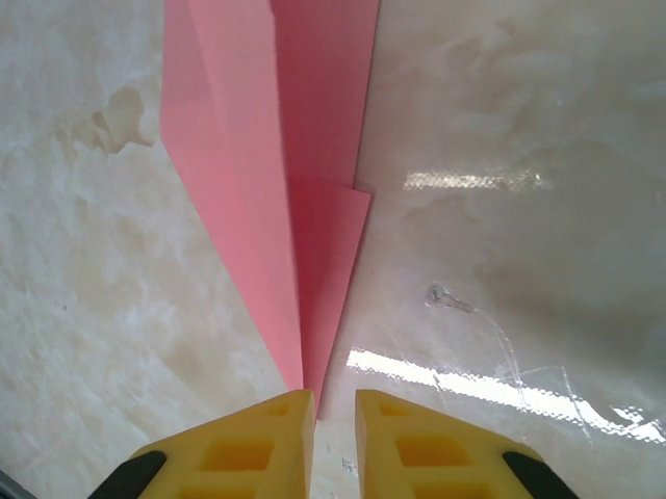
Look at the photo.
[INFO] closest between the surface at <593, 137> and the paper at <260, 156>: surface at <593, 137>
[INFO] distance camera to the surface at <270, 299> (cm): 15.2
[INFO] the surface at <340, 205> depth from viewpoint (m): 0.130
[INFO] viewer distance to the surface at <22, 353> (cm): 28.3
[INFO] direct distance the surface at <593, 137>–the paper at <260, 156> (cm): 9.6
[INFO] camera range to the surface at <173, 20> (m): 0.154
